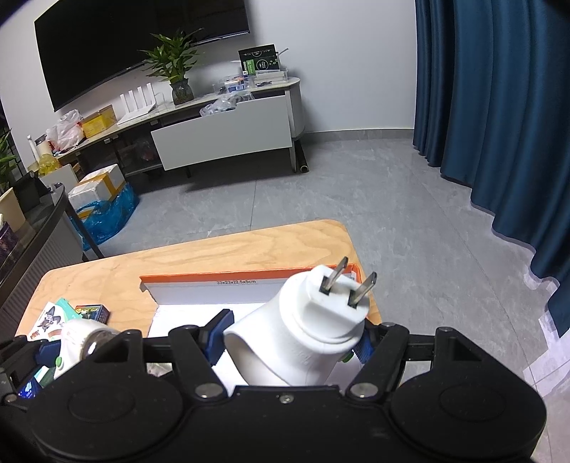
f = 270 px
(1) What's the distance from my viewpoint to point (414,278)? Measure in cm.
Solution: 73.5 cm
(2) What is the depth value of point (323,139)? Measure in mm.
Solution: 1519 mm
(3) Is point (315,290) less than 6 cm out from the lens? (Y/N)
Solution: N
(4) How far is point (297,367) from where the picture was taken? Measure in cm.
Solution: 9.0 cm
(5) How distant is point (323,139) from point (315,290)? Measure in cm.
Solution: 160.3 cm
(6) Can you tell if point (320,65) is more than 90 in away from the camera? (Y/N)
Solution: N
